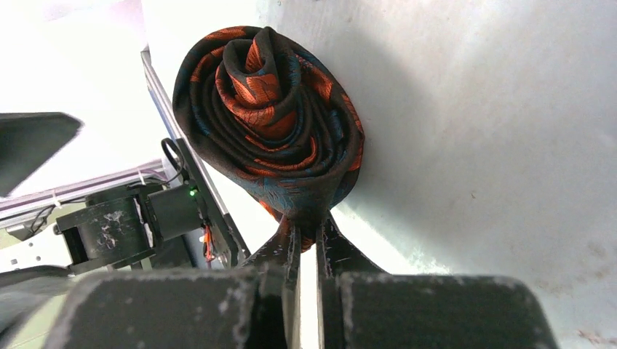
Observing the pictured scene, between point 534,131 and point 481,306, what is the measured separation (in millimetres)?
62

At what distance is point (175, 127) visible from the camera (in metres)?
0.478

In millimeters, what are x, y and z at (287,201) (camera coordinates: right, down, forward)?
(-8, 9, 104)

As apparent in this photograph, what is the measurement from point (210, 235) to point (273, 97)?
0.348m

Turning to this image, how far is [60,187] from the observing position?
0.638m

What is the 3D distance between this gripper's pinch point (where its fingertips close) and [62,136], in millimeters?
152

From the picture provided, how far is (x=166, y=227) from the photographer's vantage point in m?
0.378

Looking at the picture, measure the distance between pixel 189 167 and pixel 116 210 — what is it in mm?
107

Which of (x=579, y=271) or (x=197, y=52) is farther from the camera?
(x=197, y=52)

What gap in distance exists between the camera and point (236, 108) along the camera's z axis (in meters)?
0.103

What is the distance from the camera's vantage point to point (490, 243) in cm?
9.4

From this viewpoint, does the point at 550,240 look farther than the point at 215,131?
No

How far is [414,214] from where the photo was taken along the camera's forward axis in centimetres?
11.7

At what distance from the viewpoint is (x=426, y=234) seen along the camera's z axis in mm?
114

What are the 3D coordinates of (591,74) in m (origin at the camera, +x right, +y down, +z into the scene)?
(0.058, -0.021, 0.064)

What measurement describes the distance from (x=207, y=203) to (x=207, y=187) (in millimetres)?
21

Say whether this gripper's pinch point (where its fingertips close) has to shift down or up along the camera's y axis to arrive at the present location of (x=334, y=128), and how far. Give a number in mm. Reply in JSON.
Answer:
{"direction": "up", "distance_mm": 35}

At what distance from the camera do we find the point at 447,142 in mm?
96

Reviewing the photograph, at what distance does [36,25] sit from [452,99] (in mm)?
590

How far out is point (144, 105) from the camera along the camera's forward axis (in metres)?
0.624

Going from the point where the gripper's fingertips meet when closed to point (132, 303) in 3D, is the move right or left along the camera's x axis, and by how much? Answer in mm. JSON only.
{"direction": "left", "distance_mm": 18}

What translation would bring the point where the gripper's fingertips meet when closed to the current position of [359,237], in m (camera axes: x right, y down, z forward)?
(0.024, 0.012, 0.002)

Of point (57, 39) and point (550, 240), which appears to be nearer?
point (550, 240)

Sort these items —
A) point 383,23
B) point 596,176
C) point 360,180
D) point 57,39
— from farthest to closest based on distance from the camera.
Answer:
point 57,39, point 360,180, point 383,23, point 596,176

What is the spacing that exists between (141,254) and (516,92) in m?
0.380

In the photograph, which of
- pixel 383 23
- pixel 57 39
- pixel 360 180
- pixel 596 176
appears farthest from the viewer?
pixel 57 39

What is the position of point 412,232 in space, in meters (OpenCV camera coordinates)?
(0.039, 0.022, 0.120)
